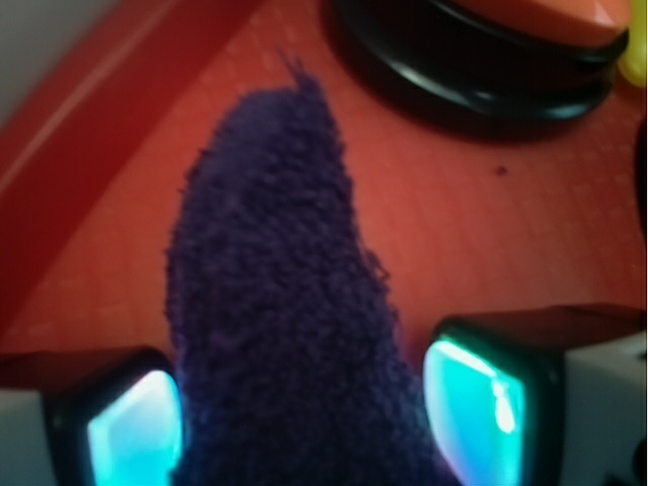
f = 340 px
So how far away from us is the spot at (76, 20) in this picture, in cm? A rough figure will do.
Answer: around 7 cm
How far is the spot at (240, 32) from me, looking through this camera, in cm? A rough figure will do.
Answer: around 9 cm
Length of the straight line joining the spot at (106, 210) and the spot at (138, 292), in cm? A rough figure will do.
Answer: around 2 cm
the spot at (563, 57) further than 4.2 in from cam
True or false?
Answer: false
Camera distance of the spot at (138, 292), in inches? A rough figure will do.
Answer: around 3 in
